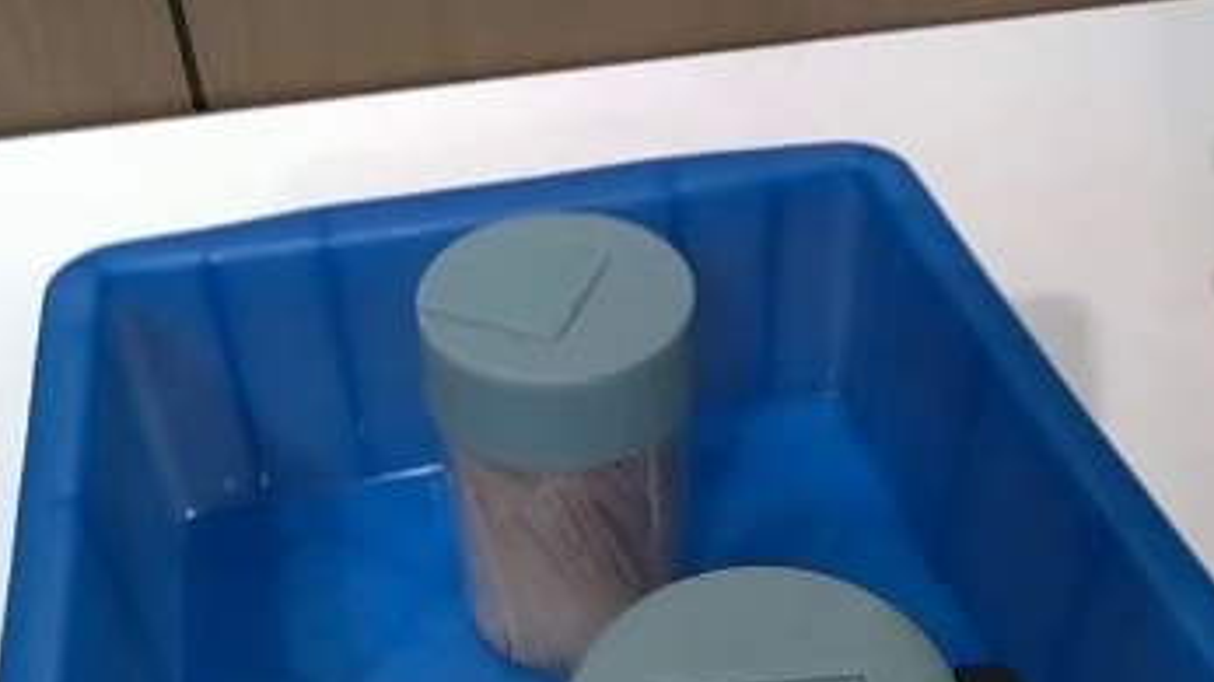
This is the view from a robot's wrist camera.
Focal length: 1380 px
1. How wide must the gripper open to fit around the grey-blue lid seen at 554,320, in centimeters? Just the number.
4.4
